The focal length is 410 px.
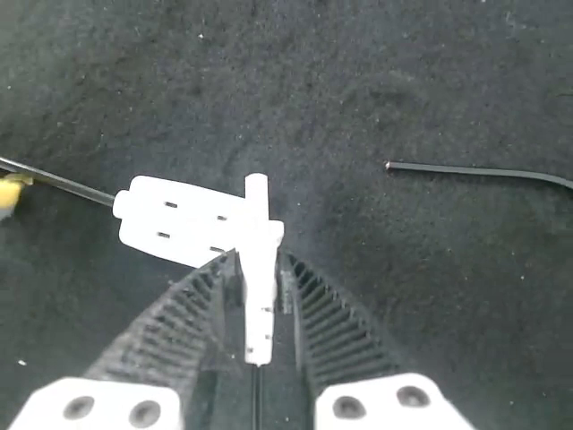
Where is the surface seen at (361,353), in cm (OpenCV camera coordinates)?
(1.7, 3.1, 8.6)

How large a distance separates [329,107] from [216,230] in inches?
2.82

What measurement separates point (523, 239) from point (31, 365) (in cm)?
21.2

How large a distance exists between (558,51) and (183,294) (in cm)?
18.0

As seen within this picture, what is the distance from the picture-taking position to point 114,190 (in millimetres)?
175

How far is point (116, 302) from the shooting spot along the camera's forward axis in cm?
17.3

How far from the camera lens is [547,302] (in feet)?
0.54

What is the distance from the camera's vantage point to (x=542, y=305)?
166mm

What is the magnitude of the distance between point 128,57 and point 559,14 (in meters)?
0.19

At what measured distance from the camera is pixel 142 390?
0.246 feet

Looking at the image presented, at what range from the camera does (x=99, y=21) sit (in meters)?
0.18

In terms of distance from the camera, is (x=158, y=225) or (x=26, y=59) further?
(x=26, y=59)

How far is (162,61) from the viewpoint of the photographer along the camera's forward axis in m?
0.18

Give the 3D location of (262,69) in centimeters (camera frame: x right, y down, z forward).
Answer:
(-0.8, -6.0, 17.5)

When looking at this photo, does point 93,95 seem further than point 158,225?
Yes

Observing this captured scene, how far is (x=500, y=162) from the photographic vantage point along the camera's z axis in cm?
16.9
